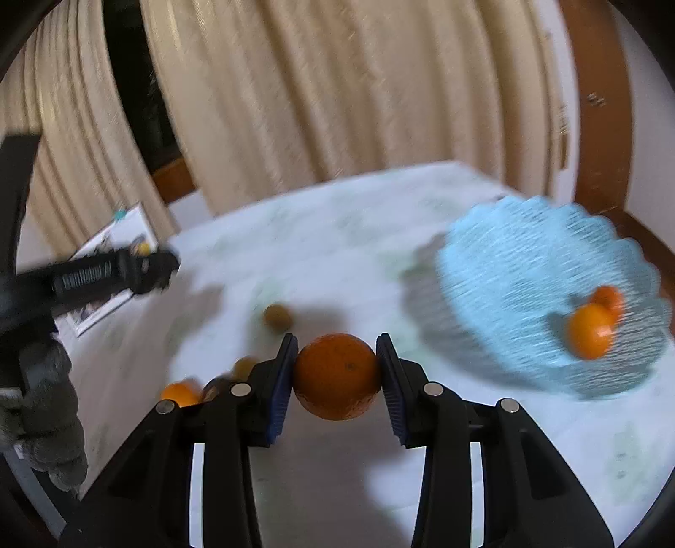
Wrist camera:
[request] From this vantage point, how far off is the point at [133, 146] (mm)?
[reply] 506 millimeters
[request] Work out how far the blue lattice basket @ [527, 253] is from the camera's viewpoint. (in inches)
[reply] 8.2 inches
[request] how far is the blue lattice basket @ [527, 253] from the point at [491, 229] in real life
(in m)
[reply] 0.050 meters
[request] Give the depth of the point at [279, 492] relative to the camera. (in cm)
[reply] 11.9 centimeters
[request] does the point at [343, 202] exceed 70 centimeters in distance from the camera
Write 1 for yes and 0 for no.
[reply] 0
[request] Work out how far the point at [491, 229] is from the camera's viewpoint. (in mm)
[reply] 216 millimeters
